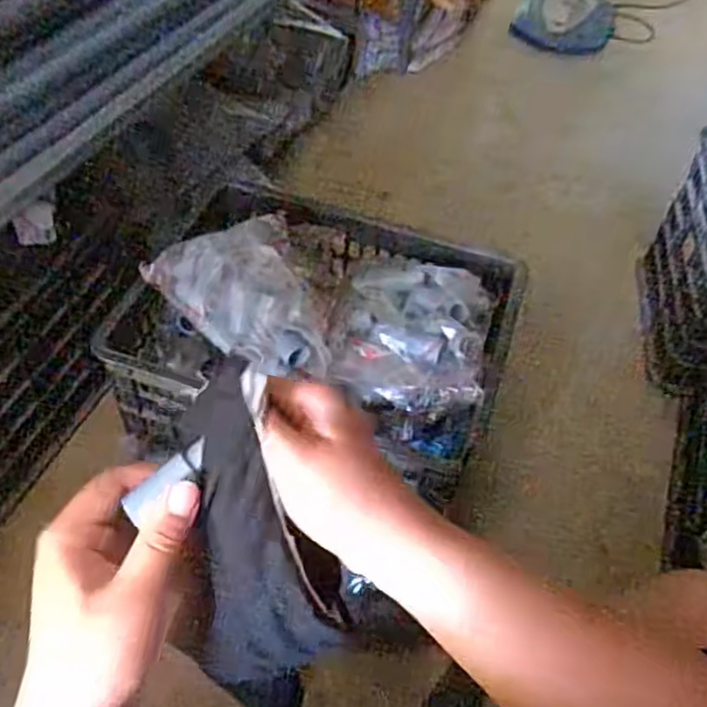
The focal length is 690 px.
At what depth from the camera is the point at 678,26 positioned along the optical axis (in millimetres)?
2117

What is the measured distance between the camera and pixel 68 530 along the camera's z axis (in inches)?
13.22

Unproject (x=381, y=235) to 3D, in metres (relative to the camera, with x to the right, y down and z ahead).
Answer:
(0.038, -0.167, 1.022)

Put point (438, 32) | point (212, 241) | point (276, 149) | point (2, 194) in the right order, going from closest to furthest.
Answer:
point (2, 194)
point (212, 241)
point (276, 149)
point (438, 32)

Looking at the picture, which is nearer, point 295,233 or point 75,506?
point 75,506

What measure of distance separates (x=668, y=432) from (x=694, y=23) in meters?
1.512

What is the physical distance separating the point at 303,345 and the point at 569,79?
5.877 feet

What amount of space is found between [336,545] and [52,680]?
152 mm

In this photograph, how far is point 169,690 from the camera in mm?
490

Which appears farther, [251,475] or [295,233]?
[295,233]

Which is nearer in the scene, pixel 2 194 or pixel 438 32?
pixel 2 194

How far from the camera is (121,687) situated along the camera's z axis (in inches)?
12.47

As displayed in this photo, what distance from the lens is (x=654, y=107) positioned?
2.205m

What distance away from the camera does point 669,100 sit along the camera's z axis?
218.7cm

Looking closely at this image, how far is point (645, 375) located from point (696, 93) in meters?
1.288

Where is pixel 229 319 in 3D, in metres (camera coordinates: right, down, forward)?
(-0.142, -0.036, 0.785)

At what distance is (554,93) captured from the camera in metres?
2.252

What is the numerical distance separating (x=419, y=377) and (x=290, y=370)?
152mm

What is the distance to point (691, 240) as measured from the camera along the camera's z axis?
117.1 centimetres

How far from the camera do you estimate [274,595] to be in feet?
1.138

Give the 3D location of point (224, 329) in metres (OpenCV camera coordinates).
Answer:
(-0.149, -0.025, 0.791)

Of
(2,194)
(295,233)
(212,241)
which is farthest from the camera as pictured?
(295,233)

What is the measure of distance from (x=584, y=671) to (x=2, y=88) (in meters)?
0.735
